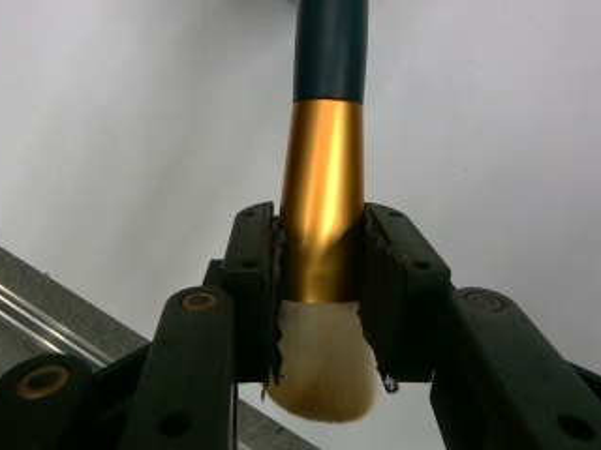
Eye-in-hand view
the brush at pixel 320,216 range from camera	0.098 m.
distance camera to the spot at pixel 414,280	0.075 m.
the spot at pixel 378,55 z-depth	0.242 m.
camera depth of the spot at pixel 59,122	0.263 m.
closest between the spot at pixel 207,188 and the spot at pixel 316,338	The spot at pixel 316,338.
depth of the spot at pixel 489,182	0.256 m.
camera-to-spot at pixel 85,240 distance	0.280 m.
